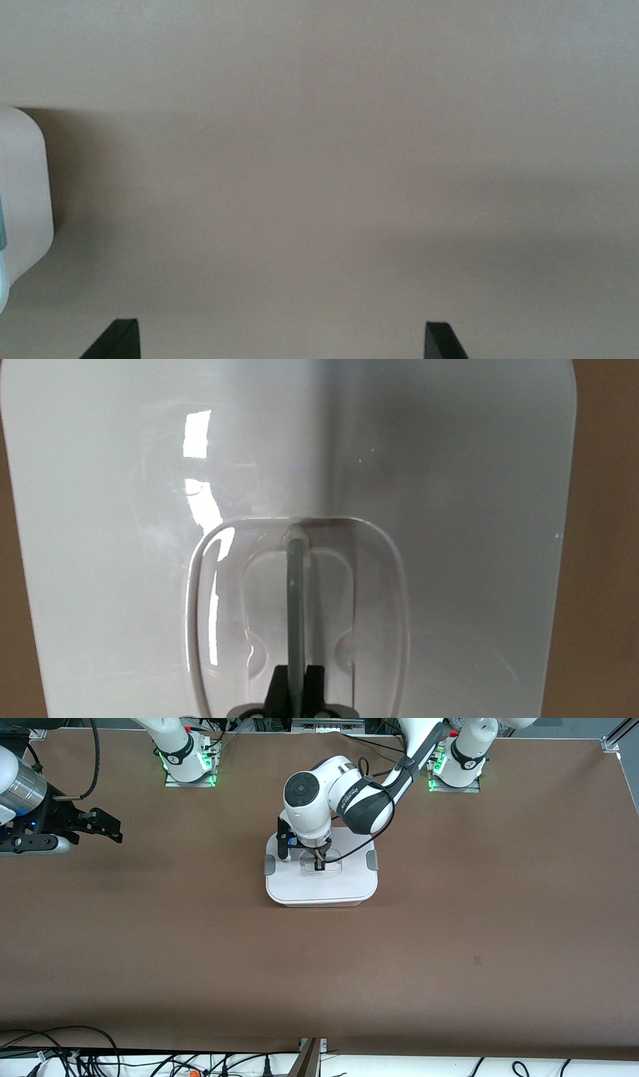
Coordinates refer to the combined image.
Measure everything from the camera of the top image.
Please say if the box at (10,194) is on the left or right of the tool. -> For the box at (10,194), it's left.
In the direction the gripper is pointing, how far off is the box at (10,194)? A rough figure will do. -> I'd say 0.32 m.
